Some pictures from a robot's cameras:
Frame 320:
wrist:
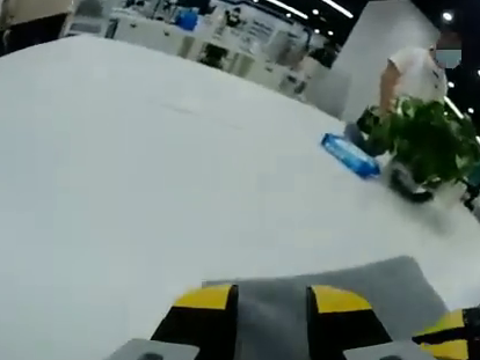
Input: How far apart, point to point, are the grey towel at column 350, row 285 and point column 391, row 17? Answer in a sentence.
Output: That's roughly 168.2 inches.
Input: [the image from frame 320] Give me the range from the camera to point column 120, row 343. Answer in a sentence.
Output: Its depth is about 4.7 inches.
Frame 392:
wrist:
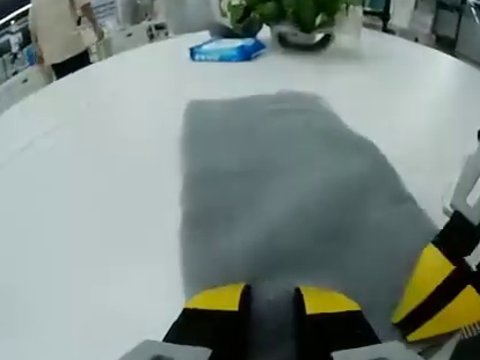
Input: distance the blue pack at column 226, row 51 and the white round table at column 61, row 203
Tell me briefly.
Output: About 18.7 inches, straight-line.
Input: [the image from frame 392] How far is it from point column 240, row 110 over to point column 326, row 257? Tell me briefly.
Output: Best guess: 9.6 inches.
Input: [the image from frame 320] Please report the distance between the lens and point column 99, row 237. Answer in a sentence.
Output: The camera is 7.1 inches from point column 99, row 237.
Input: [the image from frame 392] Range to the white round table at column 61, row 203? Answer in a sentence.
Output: I'd estimate 8.6 inches.
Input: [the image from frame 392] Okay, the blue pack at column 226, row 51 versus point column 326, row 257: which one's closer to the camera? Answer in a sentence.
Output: It's point column 326, row 257.
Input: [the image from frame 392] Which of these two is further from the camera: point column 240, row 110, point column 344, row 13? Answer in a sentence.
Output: I'd go with point column 344, row 13.
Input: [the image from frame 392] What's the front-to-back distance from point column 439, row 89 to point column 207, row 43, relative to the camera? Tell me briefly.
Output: Approximately 5.9 inches.
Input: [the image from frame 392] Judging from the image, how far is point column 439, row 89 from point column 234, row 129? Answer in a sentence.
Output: That's roughly 21.4 inches.
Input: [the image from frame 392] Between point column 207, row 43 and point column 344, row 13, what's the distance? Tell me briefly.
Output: Best guess: 15.0 inches.
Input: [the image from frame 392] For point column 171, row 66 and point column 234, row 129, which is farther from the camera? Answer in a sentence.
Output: My answer is point column 171, row 66.
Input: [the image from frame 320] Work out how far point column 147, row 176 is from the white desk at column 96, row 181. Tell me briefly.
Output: About 2.4 inches.
